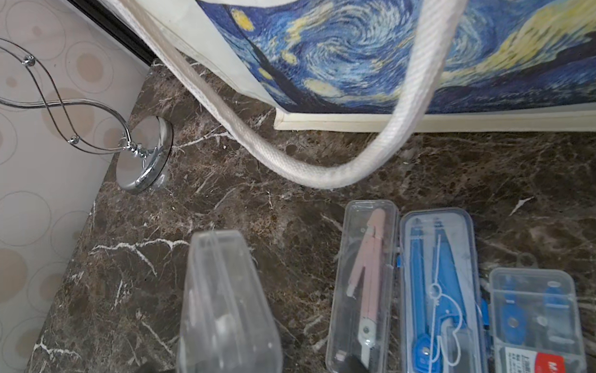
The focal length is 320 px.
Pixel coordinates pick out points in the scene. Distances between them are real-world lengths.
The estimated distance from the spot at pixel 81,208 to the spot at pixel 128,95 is 27.7 centimetres.
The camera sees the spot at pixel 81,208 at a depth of 65.8 centimetres.
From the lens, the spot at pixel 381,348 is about 25.7 centimetres away.
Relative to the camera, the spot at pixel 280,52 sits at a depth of 21.0 centimetres.
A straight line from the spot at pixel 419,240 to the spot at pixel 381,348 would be 8.3 centimetres long.
